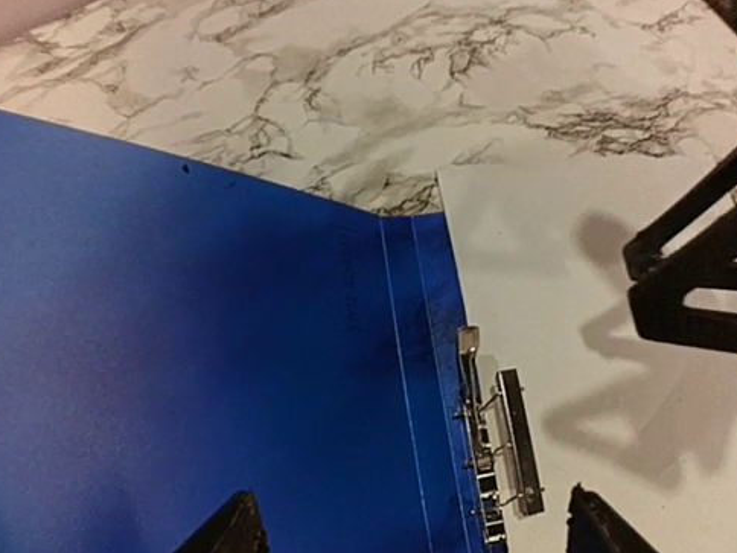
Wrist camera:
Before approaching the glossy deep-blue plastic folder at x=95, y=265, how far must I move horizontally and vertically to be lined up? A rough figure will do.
Left 0.12 metres, up 0.01 metres
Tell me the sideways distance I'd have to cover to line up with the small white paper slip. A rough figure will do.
Right 0.15 metres
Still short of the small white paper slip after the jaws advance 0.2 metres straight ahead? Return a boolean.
False
